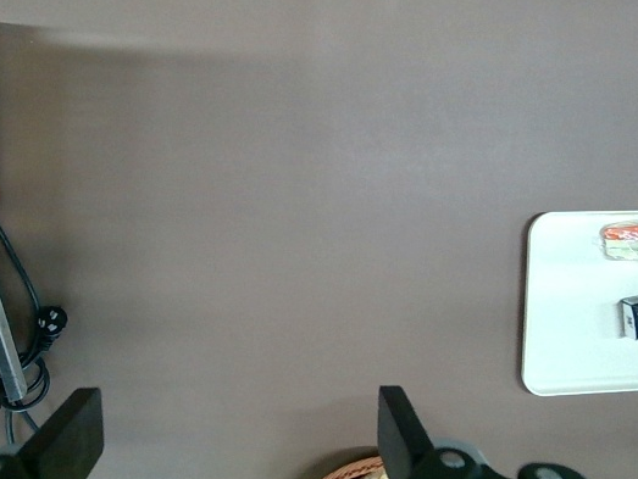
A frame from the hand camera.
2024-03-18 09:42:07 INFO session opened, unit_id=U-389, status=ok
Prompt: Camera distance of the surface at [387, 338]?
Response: approx. 24.9 inches

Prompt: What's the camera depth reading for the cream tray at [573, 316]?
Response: approx. 26.2 inches

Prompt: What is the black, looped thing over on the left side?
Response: A power cable with a plug

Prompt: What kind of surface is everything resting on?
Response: Everything is on a plain, smooth grey-brown surface.

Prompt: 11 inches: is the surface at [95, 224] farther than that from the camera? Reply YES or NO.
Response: YES

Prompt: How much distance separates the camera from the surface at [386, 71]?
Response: approx. 22.8 inches

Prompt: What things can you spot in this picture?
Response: I can see a white tray with two small items on it, a black cable with a plug, part of a woven item, and dark gripper parts at the bottom edge.

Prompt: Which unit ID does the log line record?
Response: U-389

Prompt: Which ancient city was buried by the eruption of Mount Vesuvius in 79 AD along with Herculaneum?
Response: Pompeii

